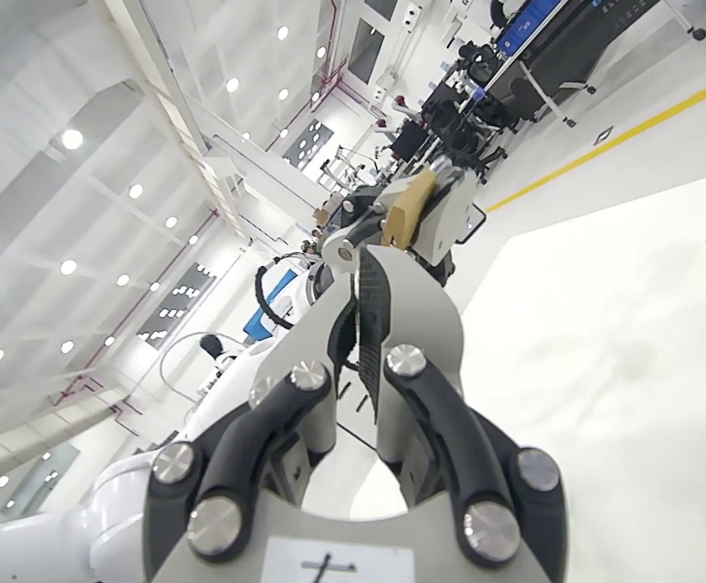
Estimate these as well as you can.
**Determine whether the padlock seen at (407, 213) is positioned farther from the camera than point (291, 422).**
Yes

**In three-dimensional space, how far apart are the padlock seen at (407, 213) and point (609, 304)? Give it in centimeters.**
That's roughly 34.0 centimeters.

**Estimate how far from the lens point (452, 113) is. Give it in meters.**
Roughly 4.421 meters.

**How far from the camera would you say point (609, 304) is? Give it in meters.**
Close to 0.405 meters.

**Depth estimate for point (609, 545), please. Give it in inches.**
Looks like 10.5 inches.

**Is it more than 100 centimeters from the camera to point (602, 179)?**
Yes

